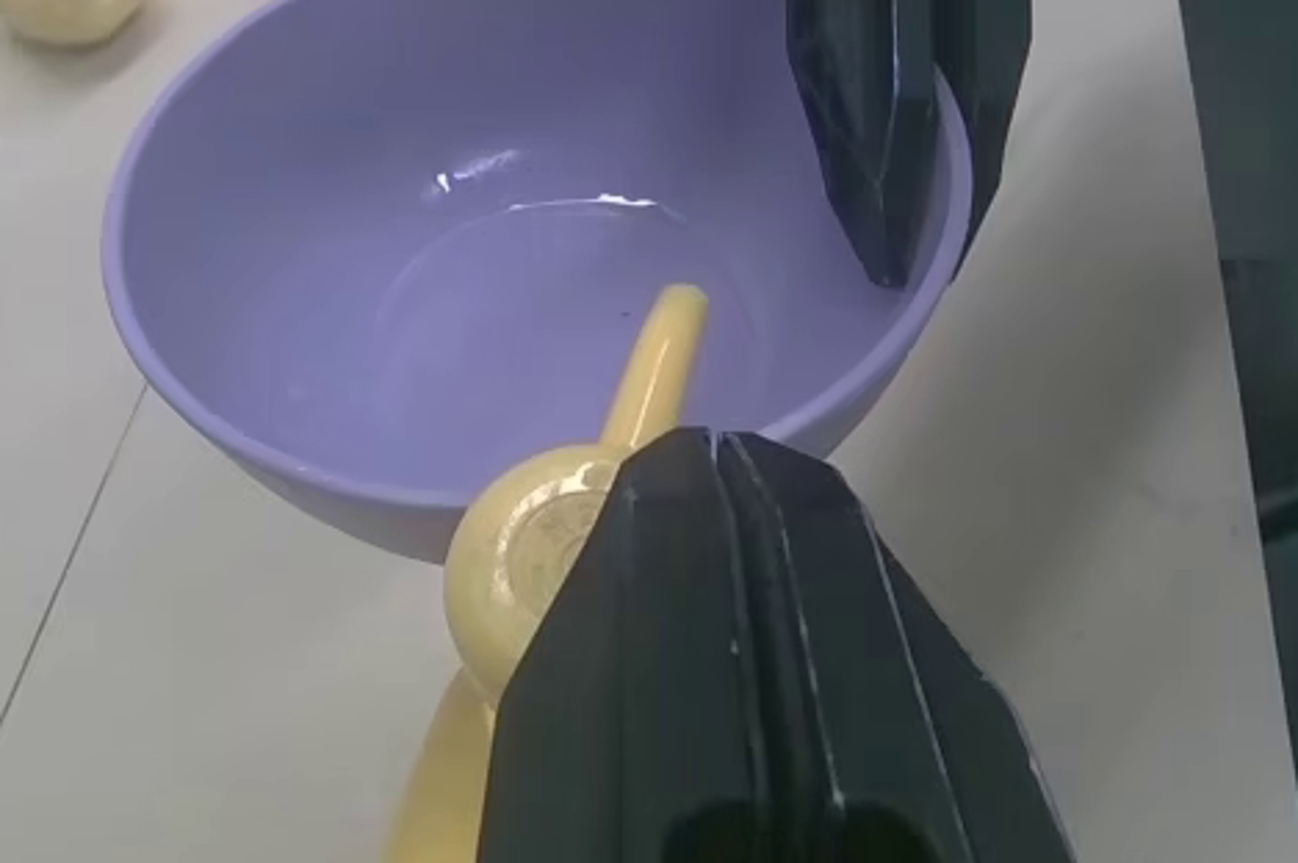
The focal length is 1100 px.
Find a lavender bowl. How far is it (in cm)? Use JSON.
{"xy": [446, 258], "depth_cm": 22.2}
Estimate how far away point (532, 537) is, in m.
0.11
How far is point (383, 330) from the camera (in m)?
0.21
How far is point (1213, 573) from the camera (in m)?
0.31
